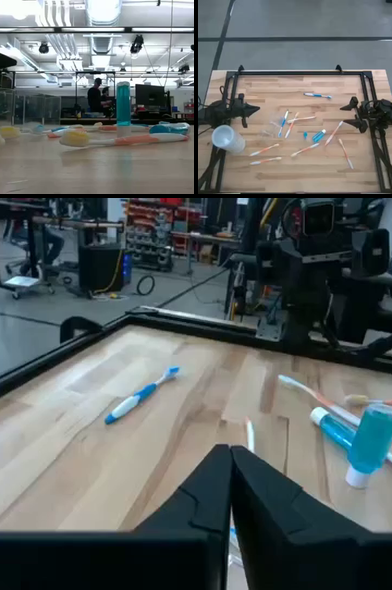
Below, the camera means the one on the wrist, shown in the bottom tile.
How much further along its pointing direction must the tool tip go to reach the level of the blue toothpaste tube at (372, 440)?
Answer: 14.8 centimeters
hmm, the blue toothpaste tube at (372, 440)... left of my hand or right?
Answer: right
